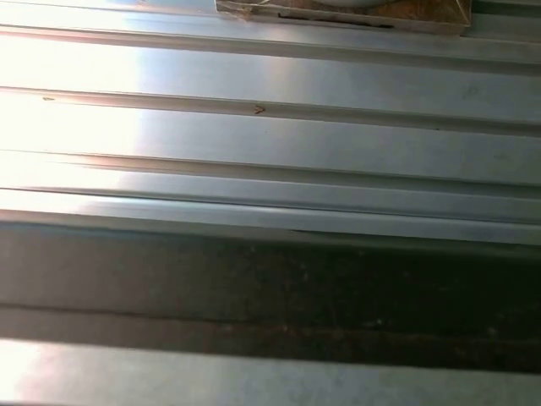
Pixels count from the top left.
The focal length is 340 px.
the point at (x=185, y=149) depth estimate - 0.21 metres.
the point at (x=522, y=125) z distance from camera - 0.21 metres.
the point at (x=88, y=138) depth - 0.21 metres.
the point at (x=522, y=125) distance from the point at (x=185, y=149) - 0.22 metres.
